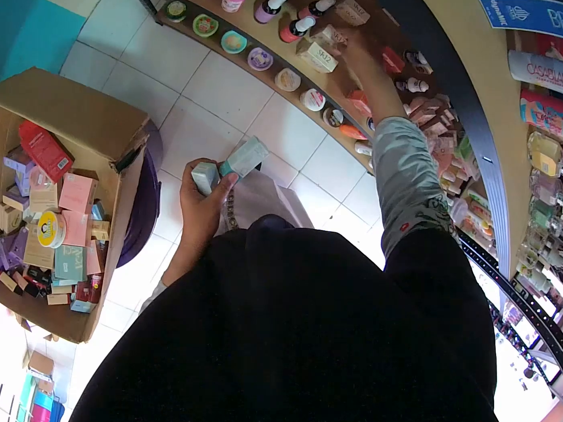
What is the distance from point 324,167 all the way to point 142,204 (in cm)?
82.5

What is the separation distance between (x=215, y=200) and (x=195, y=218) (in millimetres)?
37

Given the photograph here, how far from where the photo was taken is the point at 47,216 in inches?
14.28

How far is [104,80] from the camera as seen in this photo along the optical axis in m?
0.654

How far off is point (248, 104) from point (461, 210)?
0.862 meters

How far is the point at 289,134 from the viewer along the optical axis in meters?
1.014

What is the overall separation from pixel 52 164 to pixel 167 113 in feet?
1.824

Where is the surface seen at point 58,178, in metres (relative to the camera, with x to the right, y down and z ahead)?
(-0.465, -0.069, 0.359)

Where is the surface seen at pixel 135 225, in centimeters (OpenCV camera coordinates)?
(-35.3, 3.7, 52.8)

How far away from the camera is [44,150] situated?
12.63 inches

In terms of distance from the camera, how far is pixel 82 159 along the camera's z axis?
40.8 centimetres

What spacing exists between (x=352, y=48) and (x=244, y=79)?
0.611 m

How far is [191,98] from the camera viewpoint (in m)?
0.823

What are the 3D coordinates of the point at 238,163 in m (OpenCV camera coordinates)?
(-0.059, -0.067, 0.339)

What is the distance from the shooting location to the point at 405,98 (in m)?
0.486

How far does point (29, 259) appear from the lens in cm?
34.1

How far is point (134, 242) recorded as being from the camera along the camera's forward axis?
21.57 inches
